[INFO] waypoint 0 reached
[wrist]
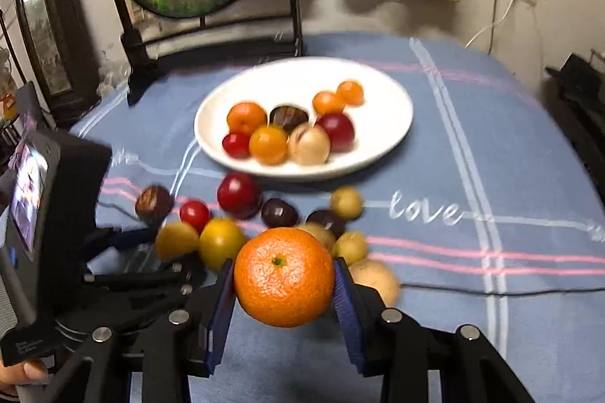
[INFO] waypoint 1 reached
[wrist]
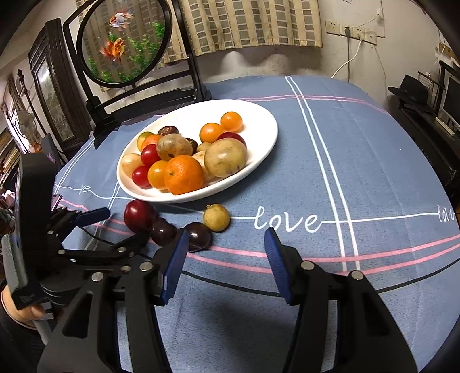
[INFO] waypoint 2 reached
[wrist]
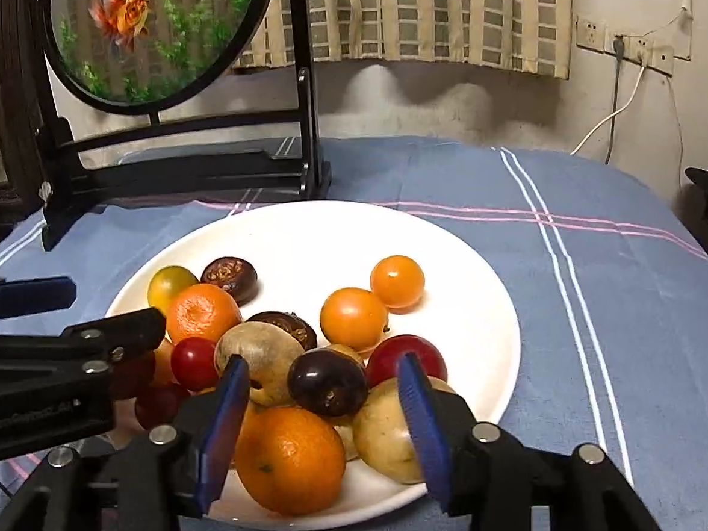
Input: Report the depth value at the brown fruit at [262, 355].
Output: The brown fruit at [262, 355] sits about 0.150 m away.
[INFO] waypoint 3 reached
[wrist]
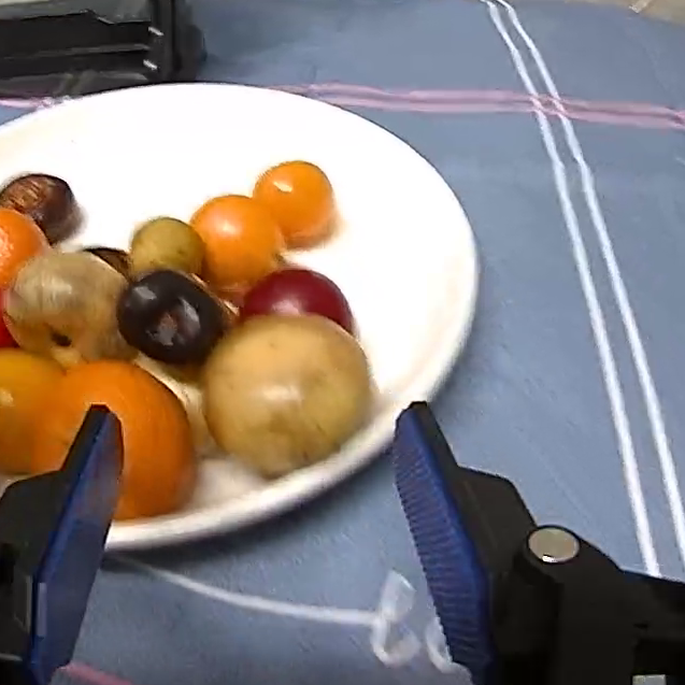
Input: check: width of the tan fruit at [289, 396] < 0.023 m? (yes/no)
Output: no
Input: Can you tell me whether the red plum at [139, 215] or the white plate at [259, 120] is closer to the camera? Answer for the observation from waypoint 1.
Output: Should be the red plum.
